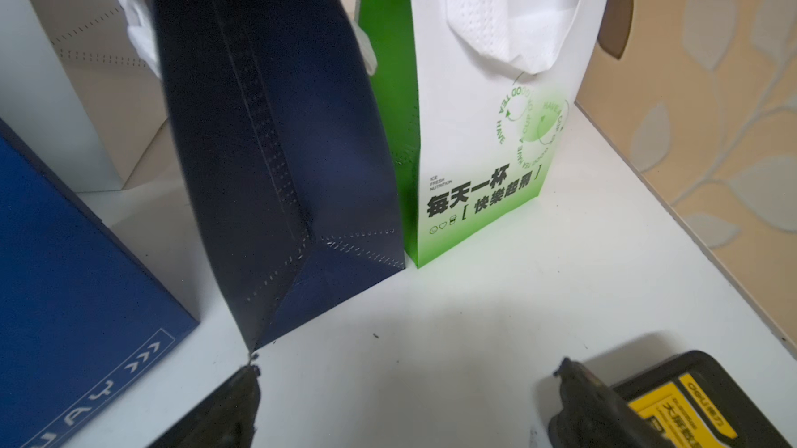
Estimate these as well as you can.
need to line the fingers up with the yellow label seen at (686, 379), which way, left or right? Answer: Right
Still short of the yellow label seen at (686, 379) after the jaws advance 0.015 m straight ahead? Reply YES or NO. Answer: YES
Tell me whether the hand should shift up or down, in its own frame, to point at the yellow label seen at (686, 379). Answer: Down
